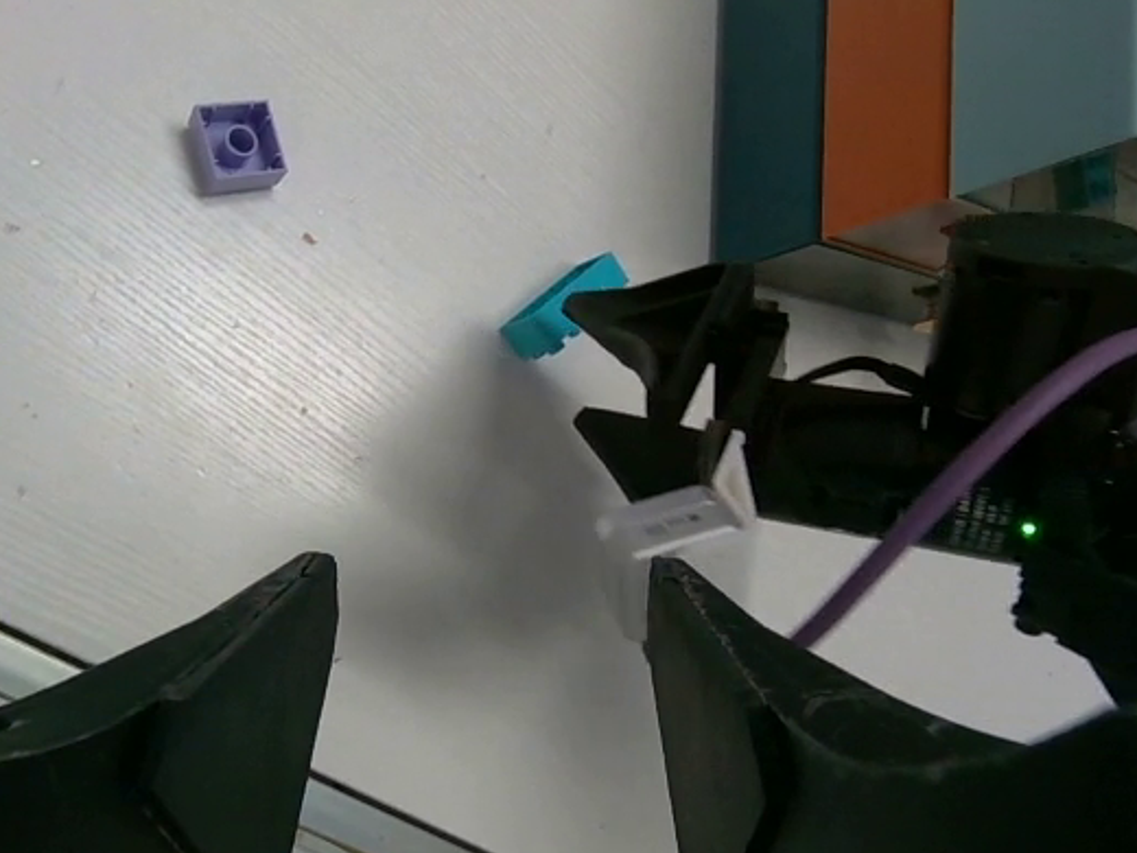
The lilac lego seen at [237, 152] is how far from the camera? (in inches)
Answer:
14.8 inches.
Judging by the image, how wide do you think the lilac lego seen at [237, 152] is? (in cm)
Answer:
3.8 centimeters.
